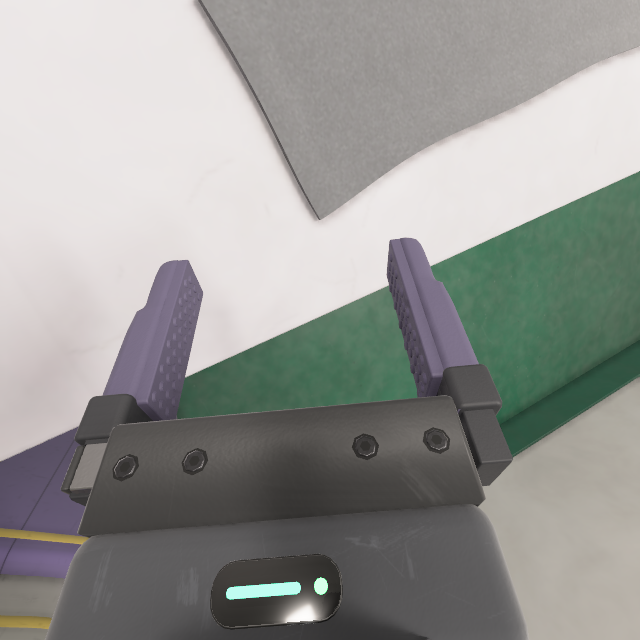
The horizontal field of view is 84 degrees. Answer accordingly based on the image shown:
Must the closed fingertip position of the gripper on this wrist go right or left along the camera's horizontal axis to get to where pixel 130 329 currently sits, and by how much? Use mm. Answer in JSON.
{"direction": "left", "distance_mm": 44}

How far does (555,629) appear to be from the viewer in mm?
805

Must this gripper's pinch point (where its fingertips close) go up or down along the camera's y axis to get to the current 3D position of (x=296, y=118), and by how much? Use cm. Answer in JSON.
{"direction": "up", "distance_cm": 9.7}

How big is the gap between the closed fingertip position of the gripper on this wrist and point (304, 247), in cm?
10.3

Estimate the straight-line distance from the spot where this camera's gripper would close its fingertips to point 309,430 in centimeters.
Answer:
7.3

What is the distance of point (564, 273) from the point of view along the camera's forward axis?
1333mm

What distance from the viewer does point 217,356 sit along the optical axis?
0.737 ft

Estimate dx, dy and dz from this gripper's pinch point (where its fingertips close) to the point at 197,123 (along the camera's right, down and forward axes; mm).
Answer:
(-56, -88, 65)

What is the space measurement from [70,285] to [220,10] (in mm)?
162

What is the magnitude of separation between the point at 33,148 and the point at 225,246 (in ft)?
0.33

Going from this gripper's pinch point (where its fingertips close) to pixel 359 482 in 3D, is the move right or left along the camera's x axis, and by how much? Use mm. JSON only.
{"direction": "right", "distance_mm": 17}

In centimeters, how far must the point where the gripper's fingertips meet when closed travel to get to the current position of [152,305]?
4.8

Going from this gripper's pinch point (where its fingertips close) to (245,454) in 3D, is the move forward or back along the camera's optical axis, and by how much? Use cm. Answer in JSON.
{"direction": "back", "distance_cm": 6.3}

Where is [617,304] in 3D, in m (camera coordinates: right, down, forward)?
(1.230, -0.064, 1.471)

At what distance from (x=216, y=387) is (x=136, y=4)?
905 millimetres

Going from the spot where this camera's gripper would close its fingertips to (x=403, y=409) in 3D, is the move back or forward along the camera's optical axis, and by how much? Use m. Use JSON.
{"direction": "back", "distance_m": 0.059}

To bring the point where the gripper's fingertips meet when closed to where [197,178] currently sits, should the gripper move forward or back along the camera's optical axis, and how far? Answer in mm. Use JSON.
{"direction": "forward", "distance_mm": 71}

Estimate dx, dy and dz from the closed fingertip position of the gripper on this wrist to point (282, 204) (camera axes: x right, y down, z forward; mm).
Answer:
(-13, -52, 89)

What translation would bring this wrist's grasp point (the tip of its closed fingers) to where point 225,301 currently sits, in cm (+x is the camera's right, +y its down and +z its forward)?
(-4.8, 0.8, 9.0)

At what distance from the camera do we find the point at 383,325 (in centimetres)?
112.3
